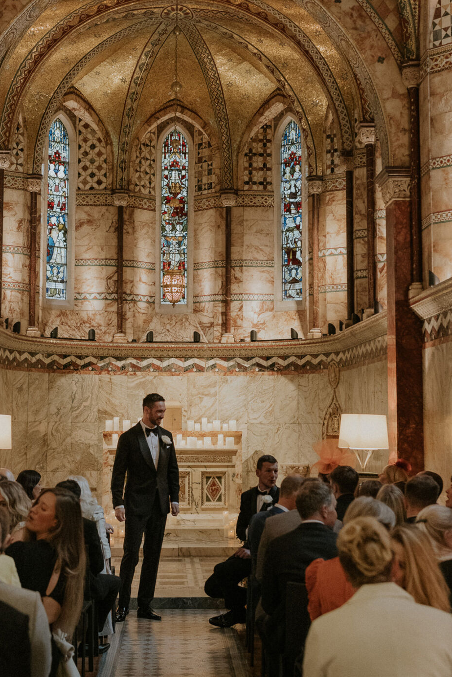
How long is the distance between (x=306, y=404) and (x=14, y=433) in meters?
5.08

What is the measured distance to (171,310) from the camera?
23.2 metres

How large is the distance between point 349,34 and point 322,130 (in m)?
6.17

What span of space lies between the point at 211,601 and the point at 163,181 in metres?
13.7

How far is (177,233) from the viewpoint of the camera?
924 inches

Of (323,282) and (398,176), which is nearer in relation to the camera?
(398,176)

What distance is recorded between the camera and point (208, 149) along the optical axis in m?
23.4

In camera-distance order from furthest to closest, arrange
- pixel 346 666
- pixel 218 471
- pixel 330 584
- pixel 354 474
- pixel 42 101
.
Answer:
pixel 42 101 → pixel 218 471 → pixel 354 474 → pixel 330 584 → pixel 346 666

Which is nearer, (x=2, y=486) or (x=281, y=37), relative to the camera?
(x=2, y=486)

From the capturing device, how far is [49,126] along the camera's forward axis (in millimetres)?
21392

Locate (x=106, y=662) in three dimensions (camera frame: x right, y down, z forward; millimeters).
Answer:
(-845, 2282, 8418)

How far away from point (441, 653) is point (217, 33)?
19.0 metres

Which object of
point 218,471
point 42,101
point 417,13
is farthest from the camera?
point 42,101

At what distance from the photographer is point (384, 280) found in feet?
54.6

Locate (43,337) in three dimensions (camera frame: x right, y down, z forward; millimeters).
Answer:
(-3181, -26, 20351)

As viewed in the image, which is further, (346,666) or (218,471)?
(218,471)

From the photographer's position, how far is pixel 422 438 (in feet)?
46.1

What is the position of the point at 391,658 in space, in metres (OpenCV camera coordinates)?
(0.49, 0.95, 3.57)

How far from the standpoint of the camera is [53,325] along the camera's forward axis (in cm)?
2224

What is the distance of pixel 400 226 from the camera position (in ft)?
47.8

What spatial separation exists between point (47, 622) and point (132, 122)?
19305 mm

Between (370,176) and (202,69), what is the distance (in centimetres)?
581

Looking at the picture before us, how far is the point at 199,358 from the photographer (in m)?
21.2
